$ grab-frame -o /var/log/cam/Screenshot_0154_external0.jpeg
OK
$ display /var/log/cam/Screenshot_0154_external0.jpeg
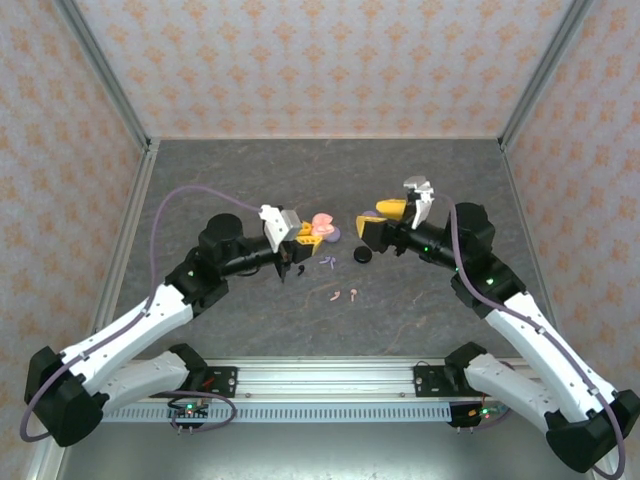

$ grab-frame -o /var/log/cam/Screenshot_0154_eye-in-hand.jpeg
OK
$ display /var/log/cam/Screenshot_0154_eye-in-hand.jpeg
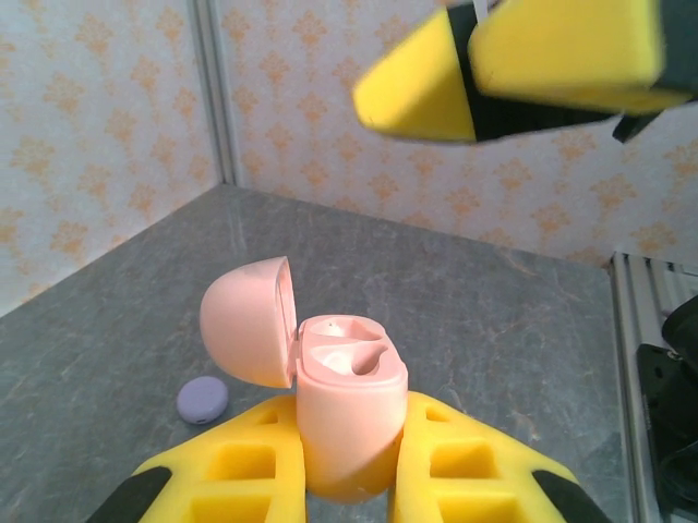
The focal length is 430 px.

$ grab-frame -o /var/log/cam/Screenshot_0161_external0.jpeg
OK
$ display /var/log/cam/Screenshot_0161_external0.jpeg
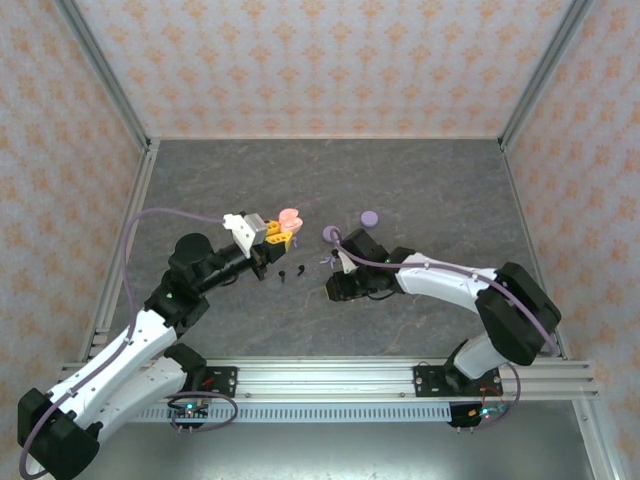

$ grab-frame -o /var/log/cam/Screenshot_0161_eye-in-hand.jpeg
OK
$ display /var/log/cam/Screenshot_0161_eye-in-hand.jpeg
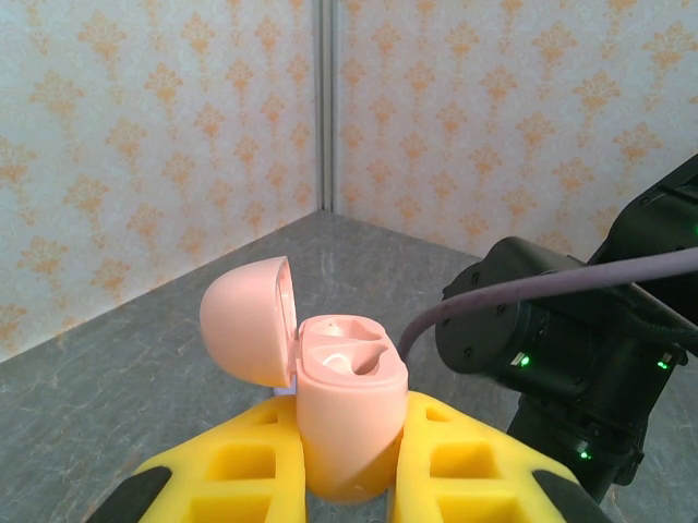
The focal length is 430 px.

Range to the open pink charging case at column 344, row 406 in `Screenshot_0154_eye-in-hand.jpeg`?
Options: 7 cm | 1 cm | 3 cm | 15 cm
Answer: 7 cm
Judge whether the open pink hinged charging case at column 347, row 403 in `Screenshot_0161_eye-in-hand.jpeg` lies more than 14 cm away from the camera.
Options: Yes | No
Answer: No
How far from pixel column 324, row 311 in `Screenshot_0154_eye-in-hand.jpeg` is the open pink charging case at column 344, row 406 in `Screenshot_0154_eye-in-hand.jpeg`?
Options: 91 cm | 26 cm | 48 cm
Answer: 48 cm
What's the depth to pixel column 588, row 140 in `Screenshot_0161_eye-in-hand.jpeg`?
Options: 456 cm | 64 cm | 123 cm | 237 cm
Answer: 64 cm
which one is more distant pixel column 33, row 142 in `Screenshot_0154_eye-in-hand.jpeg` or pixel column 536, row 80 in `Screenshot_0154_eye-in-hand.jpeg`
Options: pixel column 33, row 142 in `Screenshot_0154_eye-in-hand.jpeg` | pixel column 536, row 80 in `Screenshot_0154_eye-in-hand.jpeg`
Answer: pixel column 33, row 142 in `Screenshot_0154_eye-in-hand.jpeg`
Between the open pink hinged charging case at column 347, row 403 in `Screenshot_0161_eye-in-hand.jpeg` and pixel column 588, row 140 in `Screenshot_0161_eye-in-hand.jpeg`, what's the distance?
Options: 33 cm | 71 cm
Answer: 71 cm
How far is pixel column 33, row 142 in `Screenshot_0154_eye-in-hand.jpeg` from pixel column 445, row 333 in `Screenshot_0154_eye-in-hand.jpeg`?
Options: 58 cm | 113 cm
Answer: 58 cm
